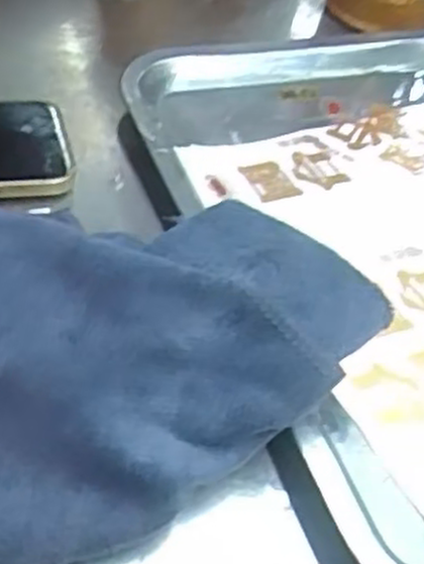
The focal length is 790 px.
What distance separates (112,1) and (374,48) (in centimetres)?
19.0

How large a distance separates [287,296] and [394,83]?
0.29 meters

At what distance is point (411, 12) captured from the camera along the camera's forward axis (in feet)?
1.90

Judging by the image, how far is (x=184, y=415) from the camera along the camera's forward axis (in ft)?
0.96

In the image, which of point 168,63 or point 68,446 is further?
point 168,63

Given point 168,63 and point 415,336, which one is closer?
point 415,336

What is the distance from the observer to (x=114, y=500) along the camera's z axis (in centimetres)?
27.7

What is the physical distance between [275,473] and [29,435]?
10.0cm

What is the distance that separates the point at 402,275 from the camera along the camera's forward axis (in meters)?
0.41

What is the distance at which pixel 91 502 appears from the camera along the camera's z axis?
27.7 centimetres

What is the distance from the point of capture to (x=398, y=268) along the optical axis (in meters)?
0.41

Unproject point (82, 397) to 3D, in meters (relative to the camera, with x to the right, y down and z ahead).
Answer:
(-0.046, 0.041, 0.280)

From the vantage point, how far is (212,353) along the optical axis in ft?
0.97

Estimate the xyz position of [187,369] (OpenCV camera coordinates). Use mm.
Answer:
(-10, 32, 293)

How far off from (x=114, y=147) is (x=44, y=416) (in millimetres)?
208

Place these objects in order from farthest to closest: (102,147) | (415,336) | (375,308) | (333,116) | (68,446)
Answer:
(333,116)
(102,147)
(415,336)
(375,308)
(68,446)

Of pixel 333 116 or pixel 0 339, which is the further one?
pixel 333 116

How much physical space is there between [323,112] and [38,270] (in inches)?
10.34

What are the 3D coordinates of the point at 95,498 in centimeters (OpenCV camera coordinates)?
(-4.1, 7.6, 27.7)

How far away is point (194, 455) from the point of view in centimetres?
29.3

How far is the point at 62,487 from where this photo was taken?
0.909ft

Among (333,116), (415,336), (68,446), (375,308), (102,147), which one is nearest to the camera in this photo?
(68,446)

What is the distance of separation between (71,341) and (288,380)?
82 mm
